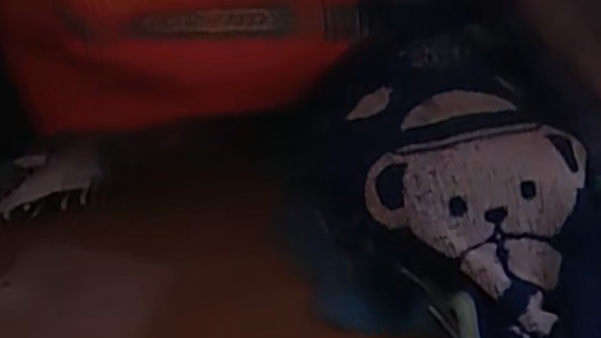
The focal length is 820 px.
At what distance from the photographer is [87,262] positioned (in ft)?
2.25

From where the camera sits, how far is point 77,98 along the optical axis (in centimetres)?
68.4

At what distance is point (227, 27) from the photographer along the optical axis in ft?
2.17

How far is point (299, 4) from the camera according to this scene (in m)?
0.70

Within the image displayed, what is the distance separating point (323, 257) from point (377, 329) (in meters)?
0.08

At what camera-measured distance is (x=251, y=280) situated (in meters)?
0.65

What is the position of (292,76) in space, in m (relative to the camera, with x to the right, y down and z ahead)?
(-0.007, -0.077, 0.696)

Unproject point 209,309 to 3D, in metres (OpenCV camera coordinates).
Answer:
(-0.071, 0.109, 0.632)

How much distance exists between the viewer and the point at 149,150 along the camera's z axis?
76.1 centimetres

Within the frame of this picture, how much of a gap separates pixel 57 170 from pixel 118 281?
0.14 metres

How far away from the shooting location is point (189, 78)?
2.151 feet

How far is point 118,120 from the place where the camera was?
0.68 m

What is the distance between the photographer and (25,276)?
0.67 meters

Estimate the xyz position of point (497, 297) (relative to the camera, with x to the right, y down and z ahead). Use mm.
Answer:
(135, 89, 561)

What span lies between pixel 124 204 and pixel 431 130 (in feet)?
0.96

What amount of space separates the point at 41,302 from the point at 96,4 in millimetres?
246

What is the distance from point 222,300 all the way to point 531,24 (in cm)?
33.4

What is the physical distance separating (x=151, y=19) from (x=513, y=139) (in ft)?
0.96

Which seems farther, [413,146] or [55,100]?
[55,100]

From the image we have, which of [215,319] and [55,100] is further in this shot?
[55,100]
